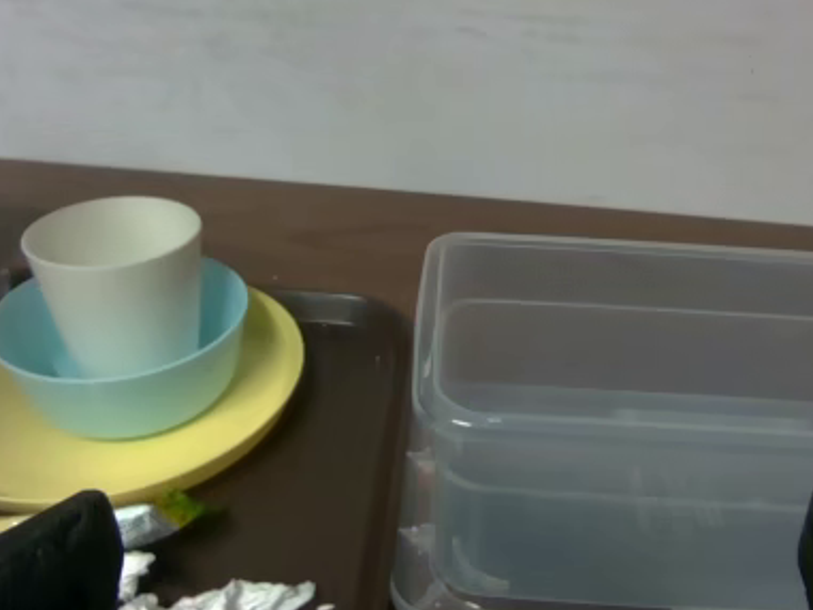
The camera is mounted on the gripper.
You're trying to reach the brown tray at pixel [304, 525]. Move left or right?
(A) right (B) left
(B) left
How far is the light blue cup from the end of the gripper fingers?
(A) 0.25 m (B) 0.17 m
(A) 0.25 m
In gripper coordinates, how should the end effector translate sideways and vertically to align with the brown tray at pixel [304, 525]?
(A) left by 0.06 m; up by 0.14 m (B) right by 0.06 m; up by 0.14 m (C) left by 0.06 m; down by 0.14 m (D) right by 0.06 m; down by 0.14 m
(C) left by 0.06 m; down by 0.14 m
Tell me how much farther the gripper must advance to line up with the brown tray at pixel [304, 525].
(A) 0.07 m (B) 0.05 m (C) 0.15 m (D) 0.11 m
(C) 0.15 m
